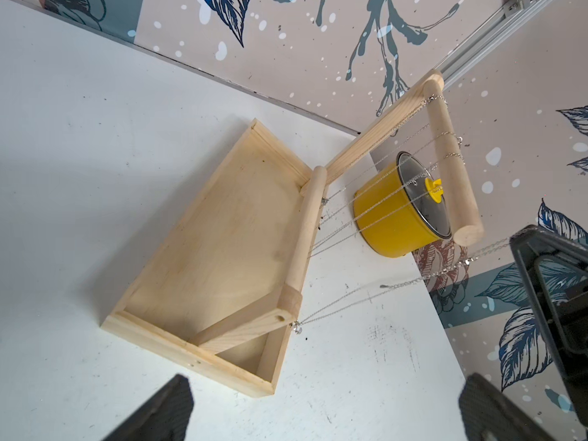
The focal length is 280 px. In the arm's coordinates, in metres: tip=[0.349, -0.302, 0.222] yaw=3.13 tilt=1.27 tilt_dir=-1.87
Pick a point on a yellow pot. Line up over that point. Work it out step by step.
Yellow pot: pixel (390, 218)
Spot straight below the gripper: (142, 433)
Offset right in the picture ≈ 0.261 m
Offset up in the picture ≈ 0.300 m
Picture right, in the arm's axes = (cos(yaw), sin(yaw)) = (cos(3.13), sin(3.13)) = (-1.000, 0.012)
Picture up, in the arm's axes = (-sin(yaw), cos(yaw)) = (-0.012, -1.000)
Move = offset right × picture right + offset up × picture up = 0.261 × (-1.000, 0.012) + 0.300 × (-0.012, -1.000) = (-0.265, -0.297) m
Goal = tip + move = (0.349, -0.302) + (-0.265, -0.297) = (0.084, -0.599) m
Distance to move = √((-0.265)² + (-0.297)²) = 0.398 m
Lined up to begin with (within 0.02 m)? 0.398 ≥ 0.02, so no
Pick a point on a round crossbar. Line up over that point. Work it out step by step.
Round crossbar: pixel (452, 157)
Spot straight below the gripper: (142, 433)
Offset right in the picture ≈ 0.087 m
Offset up in the picture ≈ 0.149 m
Picture right, in the arm's axes = (cos(yaw), sin(yaw)) = (cos(3.13), sin(3.13)) = (-1.000, 0.012)
Picture up, in the arm's axes = (-sin(yaw), cos(yaw)) = (-0.012, -1.000)
Move = offset right × picture right + offset up × picture up = 0.087 × (-1.000, 0.012) + 0.149 × (-0.012, -1.000) = (-0.089, -0.148) m
Goal = tip + move = (0.349, -0.302) + (-0.089, -0.148) = (0.260, -0.450) m
Distance to move = √((-0.089)² + (-0.148)²) = 0.173 m
Lined up to begin with (within 0.02 m)? 0.173 ≥ 0.02, so no
